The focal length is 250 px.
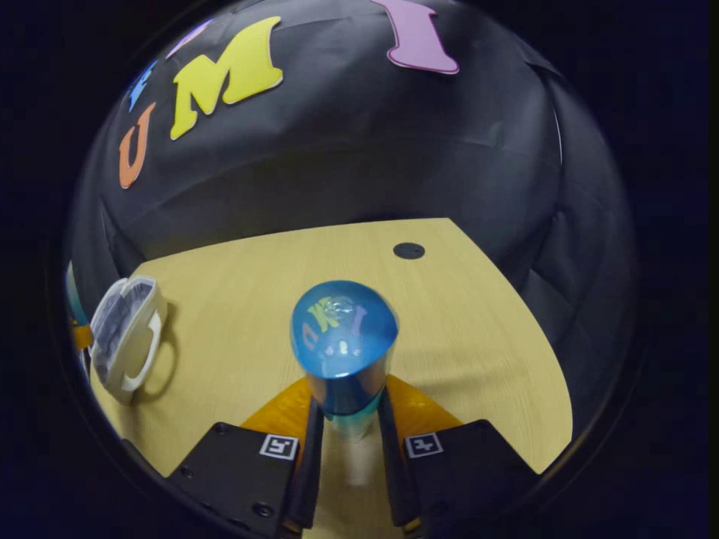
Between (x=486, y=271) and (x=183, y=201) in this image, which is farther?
(x=183, y=201)

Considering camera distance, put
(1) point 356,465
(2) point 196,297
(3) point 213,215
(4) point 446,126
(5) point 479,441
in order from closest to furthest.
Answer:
(5) point 479,441 < (1) point 356,465 < (2) point 196,297 < (4) point 446,126 < (3) point 213,215

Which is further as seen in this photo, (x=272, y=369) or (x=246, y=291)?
(x=246, y=291)

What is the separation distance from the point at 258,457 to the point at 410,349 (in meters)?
0.22

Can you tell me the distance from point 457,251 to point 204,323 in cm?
45.7

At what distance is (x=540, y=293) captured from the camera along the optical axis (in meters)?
0.73

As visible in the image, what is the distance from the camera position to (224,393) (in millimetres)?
212

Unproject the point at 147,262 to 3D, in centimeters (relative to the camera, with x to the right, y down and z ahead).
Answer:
(-68.3, -4.9, 58.0)

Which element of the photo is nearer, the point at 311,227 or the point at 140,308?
the point at 140,308

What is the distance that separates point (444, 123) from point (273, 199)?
18.00 inches

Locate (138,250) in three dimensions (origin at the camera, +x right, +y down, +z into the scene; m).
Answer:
(-0.741, -0.101, 0.576)

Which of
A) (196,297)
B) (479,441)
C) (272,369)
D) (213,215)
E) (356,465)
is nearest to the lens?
(479,441)

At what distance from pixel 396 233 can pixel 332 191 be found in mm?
188

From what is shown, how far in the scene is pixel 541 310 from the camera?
730mm

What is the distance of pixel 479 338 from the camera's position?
0.847 ft

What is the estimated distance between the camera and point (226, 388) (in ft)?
0.71

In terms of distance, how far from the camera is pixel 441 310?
0.31 m

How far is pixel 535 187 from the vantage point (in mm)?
566

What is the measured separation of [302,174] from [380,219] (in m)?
0.22

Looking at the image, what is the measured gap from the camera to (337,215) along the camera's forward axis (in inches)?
23.20

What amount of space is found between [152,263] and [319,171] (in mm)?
591

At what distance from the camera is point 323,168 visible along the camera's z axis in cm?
50.6

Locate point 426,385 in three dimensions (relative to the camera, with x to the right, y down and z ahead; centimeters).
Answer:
(6.9, 12.9, 21.3)
